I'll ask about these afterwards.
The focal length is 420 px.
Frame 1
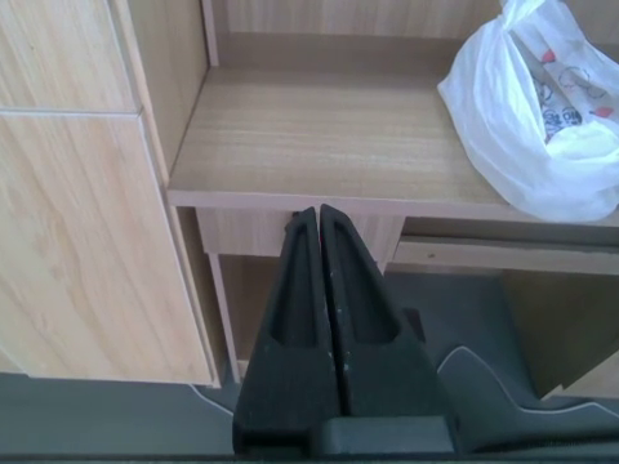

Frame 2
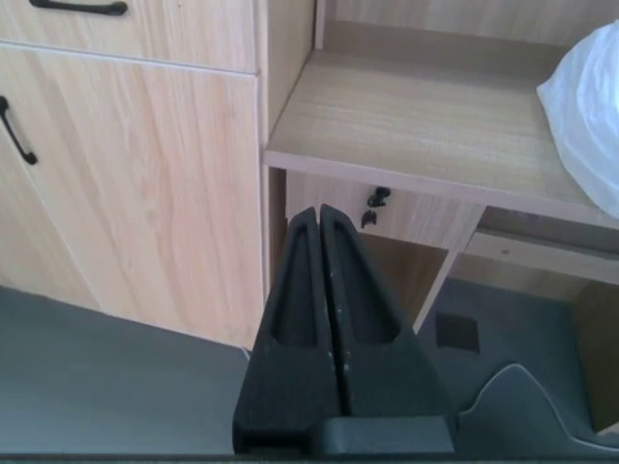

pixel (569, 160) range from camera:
57.9 centimetres
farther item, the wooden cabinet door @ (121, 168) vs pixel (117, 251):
Pixel (117, 251)
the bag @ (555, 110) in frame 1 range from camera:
67.9 centimetres
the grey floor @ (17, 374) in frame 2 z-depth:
94.6 centimetres
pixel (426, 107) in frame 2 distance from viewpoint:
67.3 centimetres
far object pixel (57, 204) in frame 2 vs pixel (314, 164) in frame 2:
Pixel (57, 204) in frame 2
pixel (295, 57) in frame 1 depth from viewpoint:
74.4 centimetres
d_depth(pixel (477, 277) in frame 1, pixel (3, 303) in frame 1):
58.9 centimetres
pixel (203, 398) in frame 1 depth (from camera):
96.6 centimetres
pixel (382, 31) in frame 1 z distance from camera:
80.4 centimetres
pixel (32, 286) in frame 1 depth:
64.8 centimetres
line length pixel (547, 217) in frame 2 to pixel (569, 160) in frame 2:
8.3 centimetres
